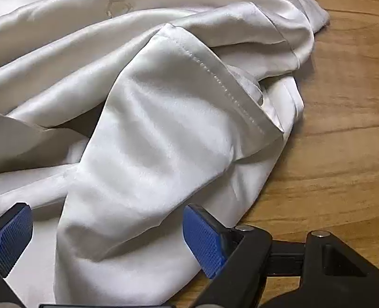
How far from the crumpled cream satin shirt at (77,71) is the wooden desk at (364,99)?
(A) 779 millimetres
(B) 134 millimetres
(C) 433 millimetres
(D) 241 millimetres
(D)
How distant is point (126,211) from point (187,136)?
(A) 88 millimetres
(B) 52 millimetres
(B)
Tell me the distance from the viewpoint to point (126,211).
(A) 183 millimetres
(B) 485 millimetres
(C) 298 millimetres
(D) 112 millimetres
(A)
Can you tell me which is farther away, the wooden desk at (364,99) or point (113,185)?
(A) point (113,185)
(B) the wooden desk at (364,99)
(B)
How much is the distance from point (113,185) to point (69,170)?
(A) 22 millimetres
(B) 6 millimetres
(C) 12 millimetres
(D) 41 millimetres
(D)
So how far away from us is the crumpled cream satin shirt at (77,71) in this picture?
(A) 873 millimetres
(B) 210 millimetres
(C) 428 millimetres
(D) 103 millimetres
(B)
